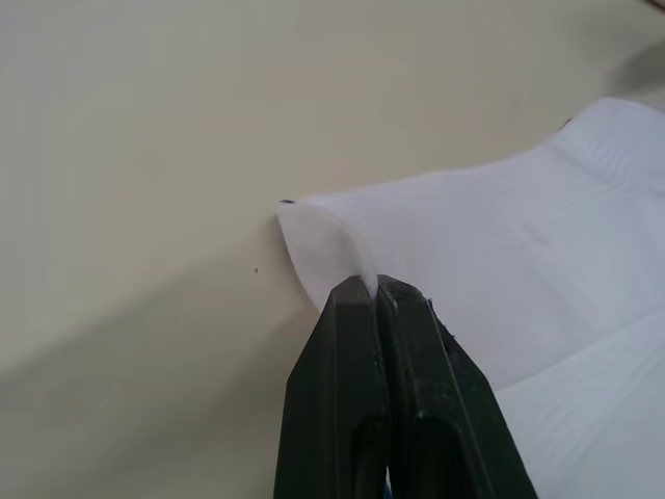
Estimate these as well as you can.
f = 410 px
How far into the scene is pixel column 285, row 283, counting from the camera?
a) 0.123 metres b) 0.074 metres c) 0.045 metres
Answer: a) 0.123 metres
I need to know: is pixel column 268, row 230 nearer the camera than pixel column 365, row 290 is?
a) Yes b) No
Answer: b) No
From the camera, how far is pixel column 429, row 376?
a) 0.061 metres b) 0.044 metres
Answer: a) 0.061 metres
